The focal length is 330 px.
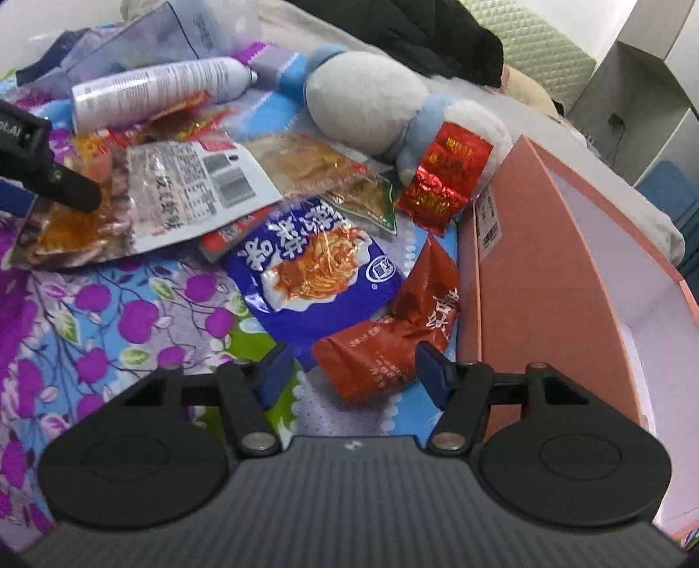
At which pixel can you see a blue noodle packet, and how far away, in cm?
[315, 266], 20.8 cm

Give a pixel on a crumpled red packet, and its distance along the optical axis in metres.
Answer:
[393, 344], 0.173 metres

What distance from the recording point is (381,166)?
30.7 cm

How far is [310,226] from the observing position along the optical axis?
216mm

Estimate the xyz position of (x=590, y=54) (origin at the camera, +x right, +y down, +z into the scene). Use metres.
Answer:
(1.421, -1.300, 1.225)

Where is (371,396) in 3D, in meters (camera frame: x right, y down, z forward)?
(0.009, 0.064, 0.156)

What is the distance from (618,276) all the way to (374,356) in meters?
0.348

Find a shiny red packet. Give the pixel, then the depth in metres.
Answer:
(445, 179), 0.278 metres

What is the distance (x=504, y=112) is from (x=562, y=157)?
155mm

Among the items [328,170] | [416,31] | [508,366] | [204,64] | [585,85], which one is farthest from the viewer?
[585,85]

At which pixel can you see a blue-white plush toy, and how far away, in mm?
(385, 109), 278 mm

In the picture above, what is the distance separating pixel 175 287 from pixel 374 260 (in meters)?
0.132

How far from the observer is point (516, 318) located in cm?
16.1

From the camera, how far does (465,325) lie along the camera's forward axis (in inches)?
8.30

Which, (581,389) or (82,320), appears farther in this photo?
(82,320)

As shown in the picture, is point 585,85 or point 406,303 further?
point 585,85

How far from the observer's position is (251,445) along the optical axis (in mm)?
55

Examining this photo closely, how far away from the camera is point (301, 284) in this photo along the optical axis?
19.9 cm

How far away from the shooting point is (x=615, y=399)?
77 mm

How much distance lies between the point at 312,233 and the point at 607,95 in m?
2.224

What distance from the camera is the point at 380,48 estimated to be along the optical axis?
20.33 inches

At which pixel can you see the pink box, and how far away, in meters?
(537, 261), 0.163 meters
